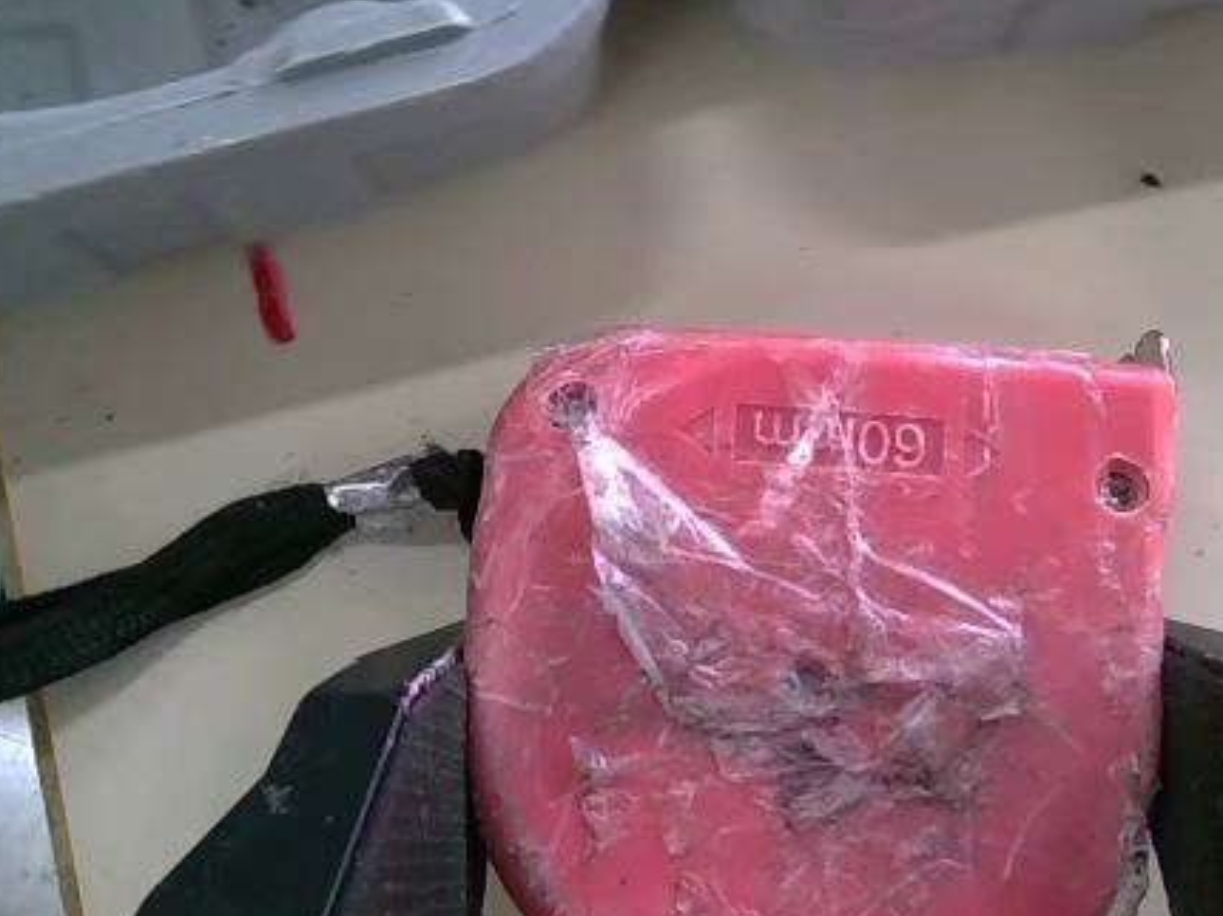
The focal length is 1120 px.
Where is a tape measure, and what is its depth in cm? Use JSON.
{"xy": [820, 655], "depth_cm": 8.8}
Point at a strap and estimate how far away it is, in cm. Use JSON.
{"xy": [81, 607], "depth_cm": 10.2}
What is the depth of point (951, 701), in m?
0.088
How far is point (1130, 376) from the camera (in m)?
0.093
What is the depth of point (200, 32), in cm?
10.4
